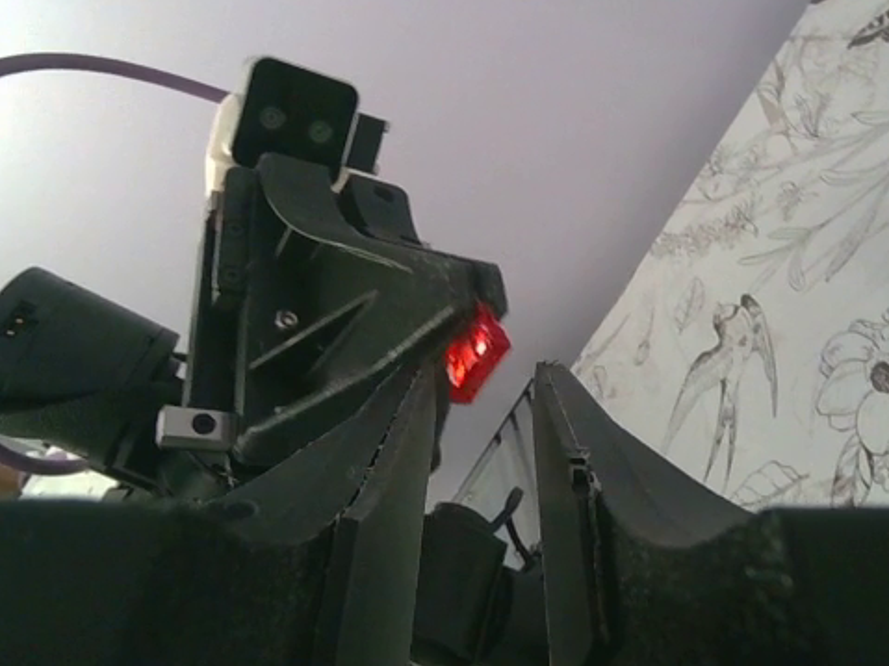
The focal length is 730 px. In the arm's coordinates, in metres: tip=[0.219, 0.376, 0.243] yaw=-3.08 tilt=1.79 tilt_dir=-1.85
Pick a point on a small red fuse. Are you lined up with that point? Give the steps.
Small red fuse: pixel (477, 351)
Where the gripper would land, going straight down: (464, 380)
Offset right in the image ≈ 0.007 m
Offset up in the image ≈ 0.000 m
Image right, in the arm's axes = (cos(yaw), sin(yaw)) = (cos(-3.08), sin(-3.08)) = (-0.998, -0.062)
Image up, in the arm's axes = (-sin(yaw), cos(yaw)) = (0.062, -0.998)
Move = offset right * image right + offset up * image up = 0.007 * (-0.998, -0.062) + 0.000 * (0.062, -0.998) = (-0.007, 0.000) m
Target = tip + move = (0.219, 0.376) + (-0.007, 0.000) = (0.212, 0.376) m
Length of the move = sqrt((-0.007)^2 + 0.000^2) = 0.007 m
Lined up (within 0.02 m)? 0.007 < 0.02, so yes
